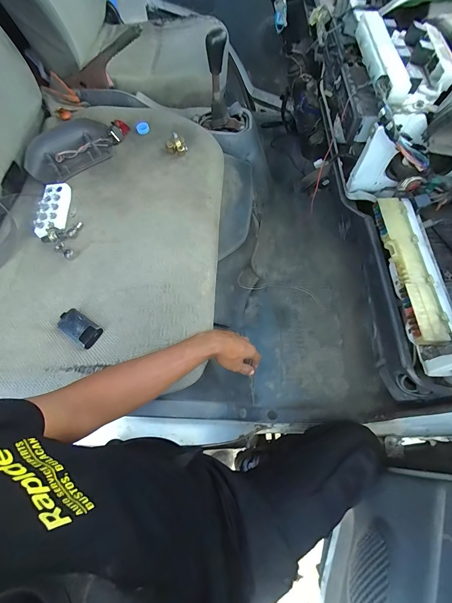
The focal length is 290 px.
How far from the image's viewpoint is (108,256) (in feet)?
2.102

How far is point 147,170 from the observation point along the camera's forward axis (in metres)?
0.746

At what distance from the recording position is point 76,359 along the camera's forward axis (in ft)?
1.750

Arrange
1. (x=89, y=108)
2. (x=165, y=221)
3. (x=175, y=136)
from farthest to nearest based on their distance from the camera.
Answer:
1. (x=89, y=108)
2. (x=175, y=136)
3. (x=165, y=221)

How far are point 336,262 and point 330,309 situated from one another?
7.88 inches

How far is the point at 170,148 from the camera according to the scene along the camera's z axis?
74.7 cm

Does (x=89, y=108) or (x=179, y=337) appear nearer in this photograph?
(x=179, y=337)

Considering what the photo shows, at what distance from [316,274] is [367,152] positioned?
492mm

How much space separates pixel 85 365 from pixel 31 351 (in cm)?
11.5

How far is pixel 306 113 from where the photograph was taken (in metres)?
1.122

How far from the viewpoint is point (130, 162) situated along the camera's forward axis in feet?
2.537

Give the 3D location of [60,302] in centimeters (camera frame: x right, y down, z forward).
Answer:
(-35.7, 0.3, 61.3)

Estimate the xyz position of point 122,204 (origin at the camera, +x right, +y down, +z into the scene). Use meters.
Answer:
(-0.256, -0.240, 0.705)

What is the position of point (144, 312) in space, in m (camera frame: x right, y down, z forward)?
(-0.163, 0.022, 0.572)

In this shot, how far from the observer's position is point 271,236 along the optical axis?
1.059 m

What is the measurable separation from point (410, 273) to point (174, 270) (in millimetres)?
446

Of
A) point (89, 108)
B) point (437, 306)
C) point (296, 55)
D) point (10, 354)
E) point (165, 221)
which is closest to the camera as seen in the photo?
point (437, 306)

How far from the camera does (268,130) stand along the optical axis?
4.627 ft

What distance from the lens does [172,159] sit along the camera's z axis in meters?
0.753

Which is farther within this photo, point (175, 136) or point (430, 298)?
point (175, 136)

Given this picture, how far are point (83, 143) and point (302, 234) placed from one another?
777 millimetres

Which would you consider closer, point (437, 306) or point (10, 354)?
point (437, 306)

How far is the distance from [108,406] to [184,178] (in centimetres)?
55.0
